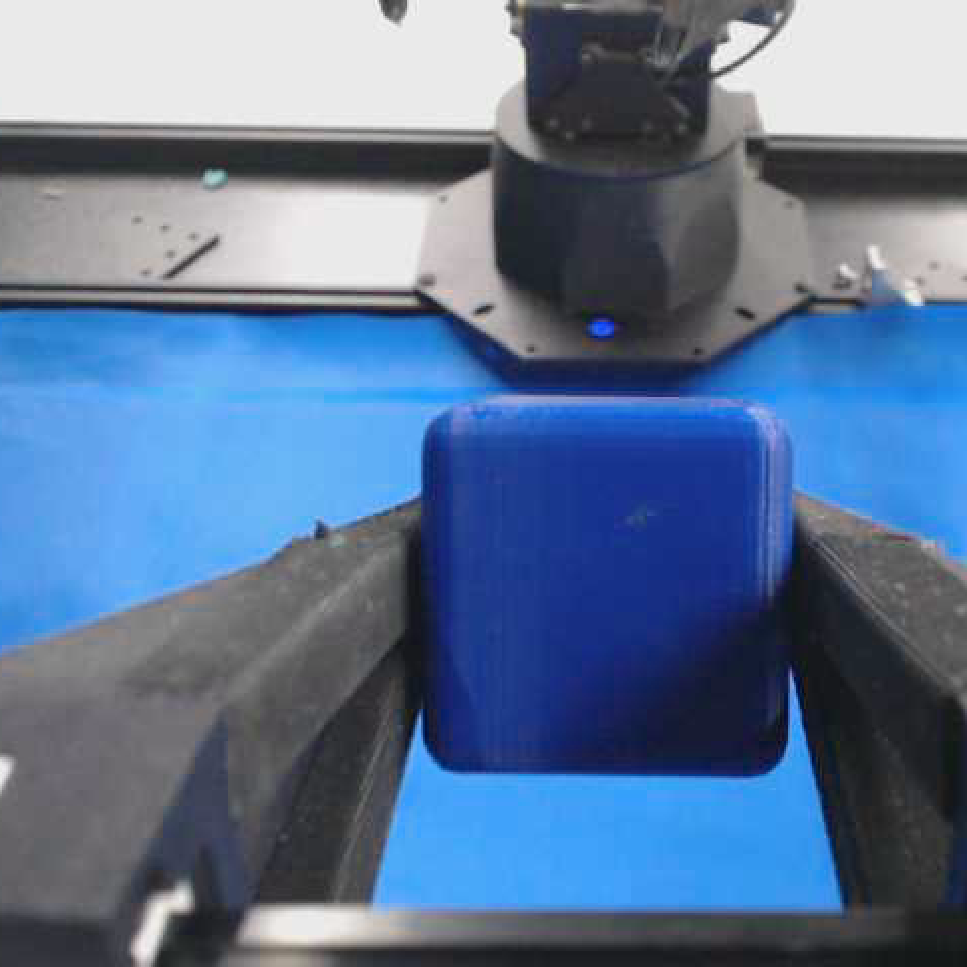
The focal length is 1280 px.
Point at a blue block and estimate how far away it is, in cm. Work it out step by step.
Pixel: (607, 538)
Opposite edges: (607, 397), (607, 772)
Size in pixels = 772 - 397 = 375 px
Physical size ≈ 4.2 cm
Distance from the camera = focal length * physical size / size in pixels = 1280 * 4.2 / 375 = 14.3 cm
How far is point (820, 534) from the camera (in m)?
0.14
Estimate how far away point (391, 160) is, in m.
0.77
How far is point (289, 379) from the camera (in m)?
0.61
